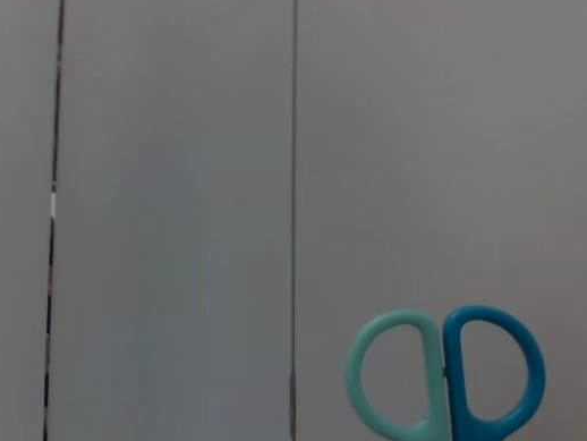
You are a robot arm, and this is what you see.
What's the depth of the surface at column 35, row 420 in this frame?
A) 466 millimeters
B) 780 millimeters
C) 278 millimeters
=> B) 780 millimeters
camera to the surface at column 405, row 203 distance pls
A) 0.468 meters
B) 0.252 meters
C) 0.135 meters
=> A) 0.468 meters
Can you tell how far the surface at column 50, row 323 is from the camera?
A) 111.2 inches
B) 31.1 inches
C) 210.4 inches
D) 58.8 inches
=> B) 31.1 inches
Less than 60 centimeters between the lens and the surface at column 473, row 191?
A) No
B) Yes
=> B) Yes
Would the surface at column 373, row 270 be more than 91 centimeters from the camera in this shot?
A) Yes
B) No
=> B) No
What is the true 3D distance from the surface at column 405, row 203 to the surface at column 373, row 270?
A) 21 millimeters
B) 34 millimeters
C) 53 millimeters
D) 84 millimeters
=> C) 53 millimeters
